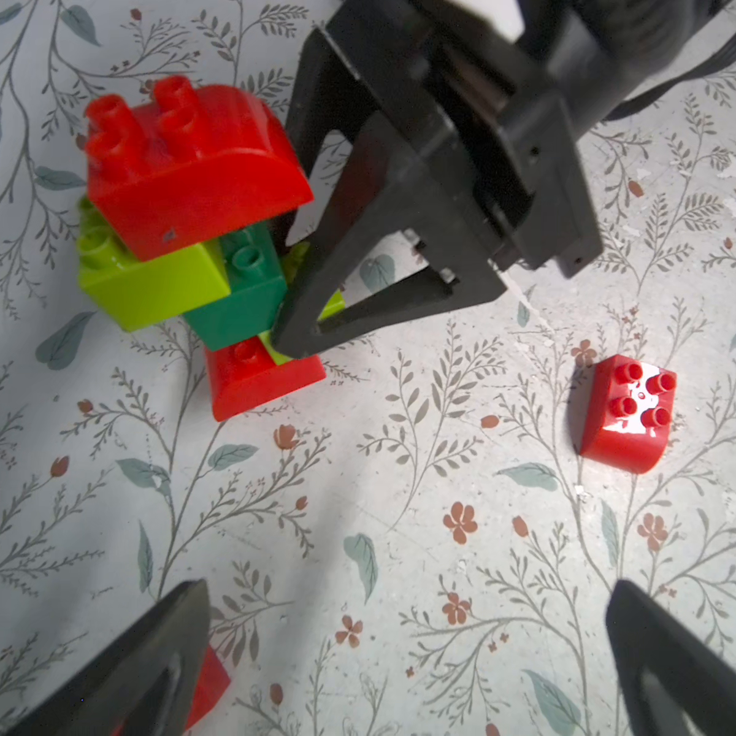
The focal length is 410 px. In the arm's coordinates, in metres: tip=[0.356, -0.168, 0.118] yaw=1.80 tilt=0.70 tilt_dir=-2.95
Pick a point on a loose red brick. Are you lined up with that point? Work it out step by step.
Loose red brick: at (624, 414)
Where the gripper would land if lowered straight down: (393, 534)
Error right in the image: about 0.106 m
Error up in the image: about 0.051 m
Image right, in the arm's axes = (cos(yaw), sin(yaw)) = (cos(1.80), sin(1.80)) = (-0.227, 0.974)
Image up, in the arm's axes = (-sin(yaw), cos(yaw)) = (-0.974, -0.227)
Move = error right * image right + error up * image up = 0.106 * (-0.227, 0.974) + 0.051 * (-0.974, -0.227) = (-0.074, 0.092) m
New position = tip + move = (0.356, -0.168) + (-0.074, 0.092) = (0.282, -0.076) m
Length of the move = sqrt((-0.074)^2 + 0.092^2) = 0.118 m
Lined up (within 0.02 m)? 0.118 >= 0.02, so no
